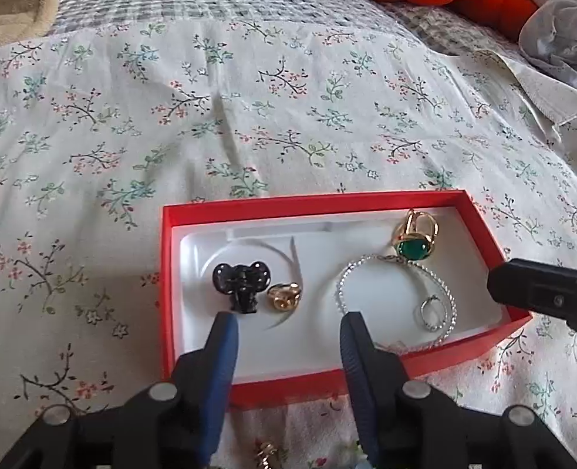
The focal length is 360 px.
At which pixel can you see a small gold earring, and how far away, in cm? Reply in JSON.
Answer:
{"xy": [267, 456], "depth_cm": 15.5}

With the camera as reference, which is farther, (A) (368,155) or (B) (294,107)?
(B) (294,107)

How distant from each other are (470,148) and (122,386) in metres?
0.364

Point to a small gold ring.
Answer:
(283, 296)

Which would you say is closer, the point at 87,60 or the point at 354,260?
the point at 354,260

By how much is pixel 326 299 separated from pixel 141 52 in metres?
0.320

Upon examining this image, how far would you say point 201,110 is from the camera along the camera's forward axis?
0.331m

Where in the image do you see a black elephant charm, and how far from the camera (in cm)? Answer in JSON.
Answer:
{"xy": [242, 284], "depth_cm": 15.7}

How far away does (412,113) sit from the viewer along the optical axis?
1.248ft

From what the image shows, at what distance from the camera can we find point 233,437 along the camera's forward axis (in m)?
0.160

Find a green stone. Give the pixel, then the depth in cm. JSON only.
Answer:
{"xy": [413, 238], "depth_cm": 17.9}

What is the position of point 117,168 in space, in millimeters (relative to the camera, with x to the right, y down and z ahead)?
(-135, -52, 260)

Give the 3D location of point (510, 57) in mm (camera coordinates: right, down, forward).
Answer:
(397, -314, 499)

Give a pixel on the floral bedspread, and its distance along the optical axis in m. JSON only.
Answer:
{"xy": [67, 144], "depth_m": 0.282}

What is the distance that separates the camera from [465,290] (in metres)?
0.180

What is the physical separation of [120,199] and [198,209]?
0.091m

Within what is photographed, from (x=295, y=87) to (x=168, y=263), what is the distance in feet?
0.909

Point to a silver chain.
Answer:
(395, 294)

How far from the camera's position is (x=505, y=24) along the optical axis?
1.998 ft

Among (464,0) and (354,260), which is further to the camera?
(464,0)

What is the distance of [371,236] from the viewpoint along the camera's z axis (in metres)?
0.199

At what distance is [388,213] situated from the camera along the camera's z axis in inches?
7.96

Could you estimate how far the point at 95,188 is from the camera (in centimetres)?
23.9
